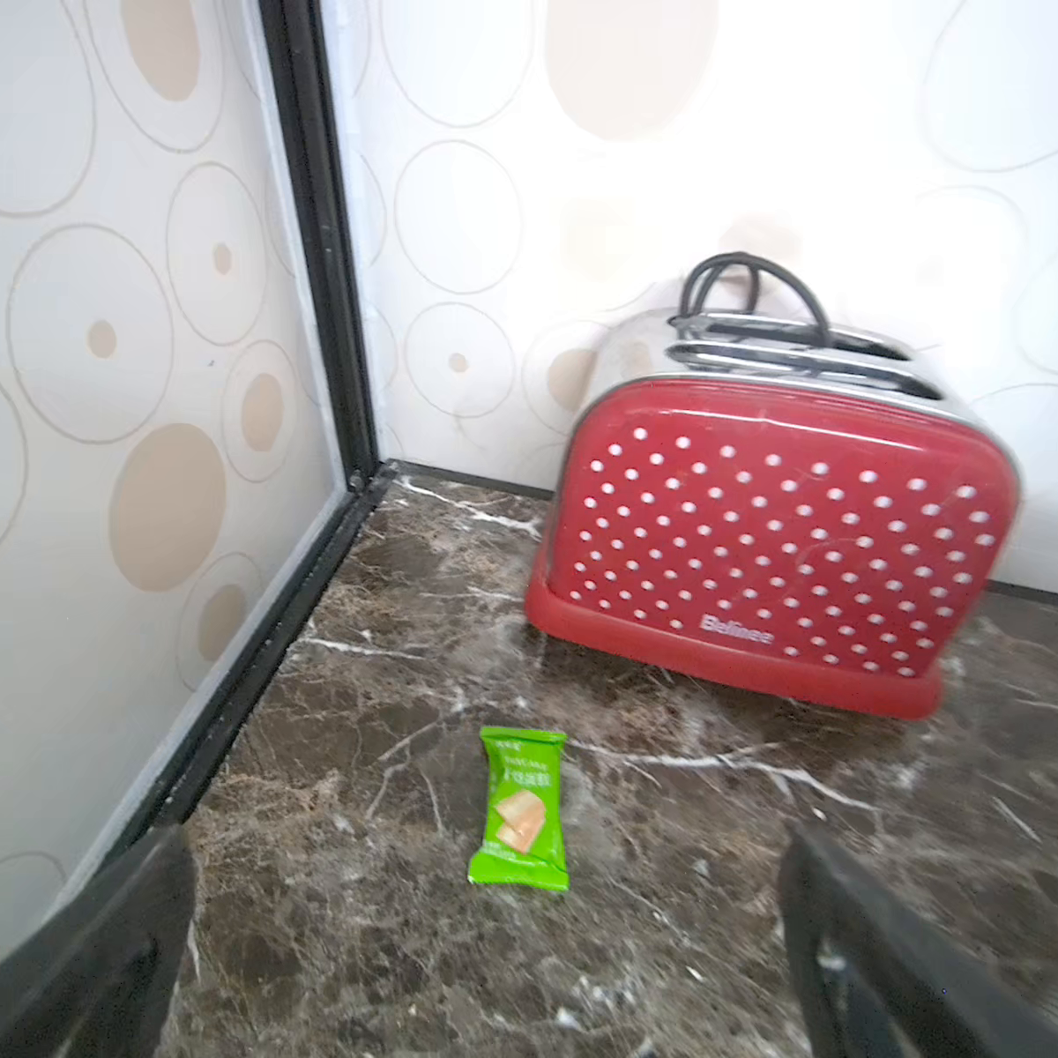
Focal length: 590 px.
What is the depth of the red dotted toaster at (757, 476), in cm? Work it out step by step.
True size ≈ 23.5 cm
Opposite edges: (577, 423), (999, 547)
Size in the image = sqrt((999 - 577)^2 + (547 - 423)^2) = 440 px
Depth = focal length * true size / size in the image = 590 * 23.5 / 440 = 31.5 cm
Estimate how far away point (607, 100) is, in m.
0.387
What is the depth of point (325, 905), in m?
0.318
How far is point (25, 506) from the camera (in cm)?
29.0
